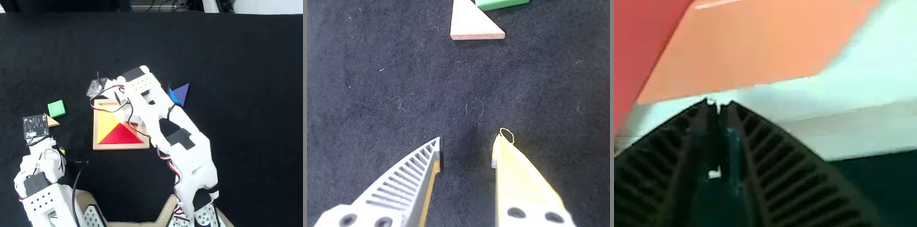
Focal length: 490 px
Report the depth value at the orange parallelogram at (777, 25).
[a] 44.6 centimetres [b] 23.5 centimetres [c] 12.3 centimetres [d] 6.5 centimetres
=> c
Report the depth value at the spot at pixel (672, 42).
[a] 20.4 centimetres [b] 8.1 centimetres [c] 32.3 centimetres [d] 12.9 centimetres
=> d
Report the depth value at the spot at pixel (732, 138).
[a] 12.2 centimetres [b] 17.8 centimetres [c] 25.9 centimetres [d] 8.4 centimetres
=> a
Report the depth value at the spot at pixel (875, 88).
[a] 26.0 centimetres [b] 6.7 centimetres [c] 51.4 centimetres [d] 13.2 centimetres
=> d
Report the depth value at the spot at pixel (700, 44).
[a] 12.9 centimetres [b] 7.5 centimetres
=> a
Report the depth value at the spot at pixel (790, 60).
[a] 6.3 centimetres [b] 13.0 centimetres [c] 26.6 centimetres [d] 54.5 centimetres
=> b
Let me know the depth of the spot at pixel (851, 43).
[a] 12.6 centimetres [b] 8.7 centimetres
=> a
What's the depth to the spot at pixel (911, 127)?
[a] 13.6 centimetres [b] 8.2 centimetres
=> a
